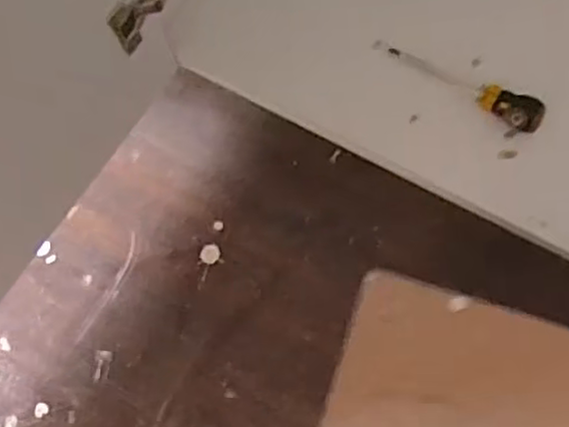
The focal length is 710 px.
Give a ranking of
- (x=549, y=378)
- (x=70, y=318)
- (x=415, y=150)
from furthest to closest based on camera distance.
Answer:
(x=70, y=318)
(x=415, y=150)
(x=549, y=378)

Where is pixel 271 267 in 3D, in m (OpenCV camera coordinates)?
(-0.013, 0.057, 0.747)

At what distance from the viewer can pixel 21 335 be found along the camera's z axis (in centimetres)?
74.4

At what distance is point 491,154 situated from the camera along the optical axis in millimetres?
672

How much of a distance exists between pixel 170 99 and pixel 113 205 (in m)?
0.134

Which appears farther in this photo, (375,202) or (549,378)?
(375,202)

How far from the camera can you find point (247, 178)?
771 mm

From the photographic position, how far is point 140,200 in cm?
77.4

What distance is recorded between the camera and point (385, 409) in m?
0.461

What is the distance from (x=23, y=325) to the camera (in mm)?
746

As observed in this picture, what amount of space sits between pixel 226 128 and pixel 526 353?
43.6 cm

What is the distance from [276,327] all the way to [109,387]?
0.183 metres

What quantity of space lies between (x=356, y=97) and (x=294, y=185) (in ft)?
0.404

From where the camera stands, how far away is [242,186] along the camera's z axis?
0.769 meters

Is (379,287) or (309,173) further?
(309,173)

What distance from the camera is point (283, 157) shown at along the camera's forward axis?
773 mm

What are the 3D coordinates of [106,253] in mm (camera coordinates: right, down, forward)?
(-189, 43, 759)

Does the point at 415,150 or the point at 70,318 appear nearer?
the point at 415,150

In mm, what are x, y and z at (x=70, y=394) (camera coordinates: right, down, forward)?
(-221, 187, 724)

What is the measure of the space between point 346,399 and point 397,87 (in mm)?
340

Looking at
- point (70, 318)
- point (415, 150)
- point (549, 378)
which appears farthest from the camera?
point (70, 318)

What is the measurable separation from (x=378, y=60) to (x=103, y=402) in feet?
1.447

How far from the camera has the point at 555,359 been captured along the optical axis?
0.456 m
